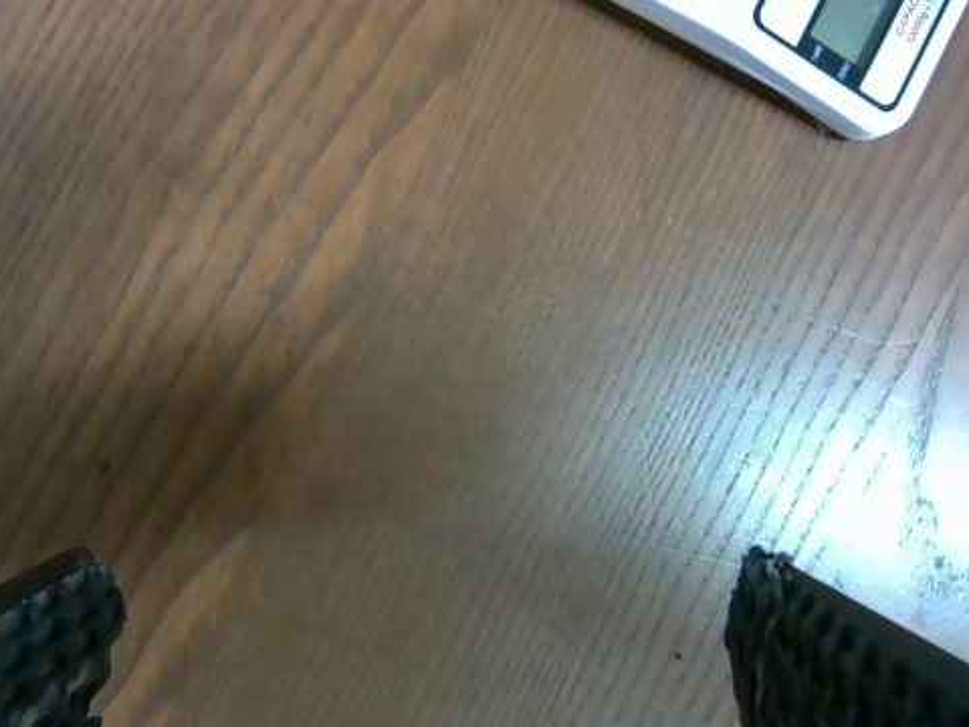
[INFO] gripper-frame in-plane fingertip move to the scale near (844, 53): Right 12.9 cm; up 7.0 cm.
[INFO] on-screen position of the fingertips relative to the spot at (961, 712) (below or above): Above.
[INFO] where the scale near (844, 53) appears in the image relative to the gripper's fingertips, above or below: Above.
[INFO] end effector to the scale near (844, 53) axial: 15.2 cm.
